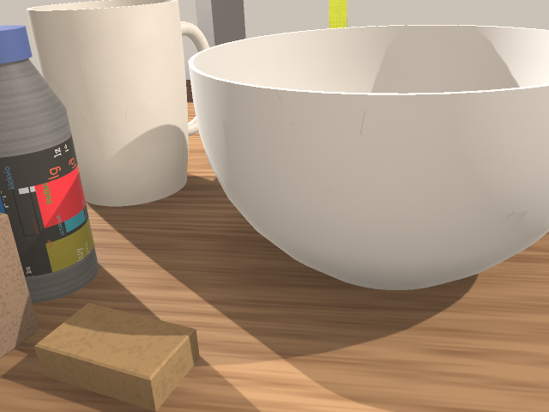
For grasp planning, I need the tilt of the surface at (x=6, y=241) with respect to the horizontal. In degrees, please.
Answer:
Approx. 90°
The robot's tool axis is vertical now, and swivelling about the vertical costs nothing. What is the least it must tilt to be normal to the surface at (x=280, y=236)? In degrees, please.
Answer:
Approx. 58°
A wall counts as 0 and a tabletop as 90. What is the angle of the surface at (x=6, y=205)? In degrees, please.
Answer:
Approx. 0°
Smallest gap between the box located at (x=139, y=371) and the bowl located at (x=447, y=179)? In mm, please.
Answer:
Approx. 51mm
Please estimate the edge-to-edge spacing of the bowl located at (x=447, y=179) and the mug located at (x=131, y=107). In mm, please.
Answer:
Approx. 56mm
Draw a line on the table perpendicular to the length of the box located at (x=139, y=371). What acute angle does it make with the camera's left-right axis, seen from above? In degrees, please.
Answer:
Approx. 65°
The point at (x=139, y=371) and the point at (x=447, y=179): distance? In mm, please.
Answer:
Approx. 126mm
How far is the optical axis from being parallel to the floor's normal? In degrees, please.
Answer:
Approx. 66°
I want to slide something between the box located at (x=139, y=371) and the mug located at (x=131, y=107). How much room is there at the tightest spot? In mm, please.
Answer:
Approx. 138mm
